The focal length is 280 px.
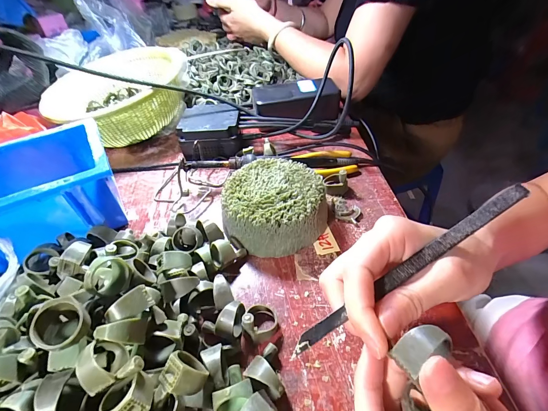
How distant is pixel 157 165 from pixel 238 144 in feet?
0.381

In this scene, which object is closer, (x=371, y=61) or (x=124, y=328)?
(x=124, y=328)

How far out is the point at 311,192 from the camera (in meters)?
0.271

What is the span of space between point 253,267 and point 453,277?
0.163m

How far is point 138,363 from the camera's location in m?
0.159

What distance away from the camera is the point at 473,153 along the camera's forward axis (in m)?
1.709

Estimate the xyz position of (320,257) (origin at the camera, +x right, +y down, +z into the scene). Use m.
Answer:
(0.044, 0.050, 0.269)

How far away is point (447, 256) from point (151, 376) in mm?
191

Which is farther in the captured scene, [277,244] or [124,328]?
[277,244]

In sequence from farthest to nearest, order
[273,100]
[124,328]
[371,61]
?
[371,61] → [273,100] → [124,328]

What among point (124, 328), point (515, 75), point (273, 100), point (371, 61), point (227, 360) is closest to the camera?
point (124, 328)

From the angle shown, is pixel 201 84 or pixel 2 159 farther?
pixel 201 84

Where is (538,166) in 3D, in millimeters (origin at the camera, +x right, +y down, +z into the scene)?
(1197, -179, 1280)

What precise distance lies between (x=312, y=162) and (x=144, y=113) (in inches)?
9.21

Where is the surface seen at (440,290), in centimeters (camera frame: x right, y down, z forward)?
(9.0, 4.6, 15.3)

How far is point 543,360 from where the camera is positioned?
0.254m

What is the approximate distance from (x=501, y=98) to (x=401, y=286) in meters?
1.962

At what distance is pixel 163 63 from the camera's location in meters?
0.454

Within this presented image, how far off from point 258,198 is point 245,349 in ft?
0.420

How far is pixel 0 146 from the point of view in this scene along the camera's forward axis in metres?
0.293

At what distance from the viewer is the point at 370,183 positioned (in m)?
0.344

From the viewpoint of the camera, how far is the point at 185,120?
386mm

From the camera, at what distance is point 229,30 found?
1.995ft
